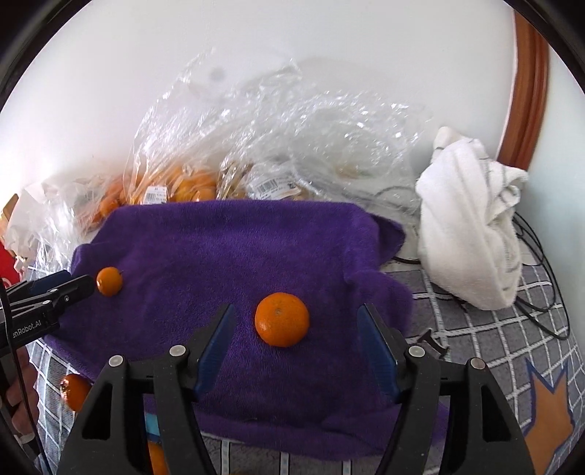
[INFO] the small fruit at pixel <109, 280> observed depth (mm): 176
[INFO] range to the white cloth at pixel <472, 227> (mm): 149
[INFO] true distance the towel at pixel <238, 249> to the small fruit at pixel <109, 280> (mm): 152
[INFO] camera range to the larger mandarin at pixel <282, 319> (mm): 148
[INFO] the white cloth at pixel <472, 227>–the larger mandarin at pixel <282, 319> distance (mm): 173
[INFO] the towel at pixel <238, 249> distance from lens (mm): 227
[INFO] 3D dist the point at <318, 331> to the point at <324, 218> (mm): 109
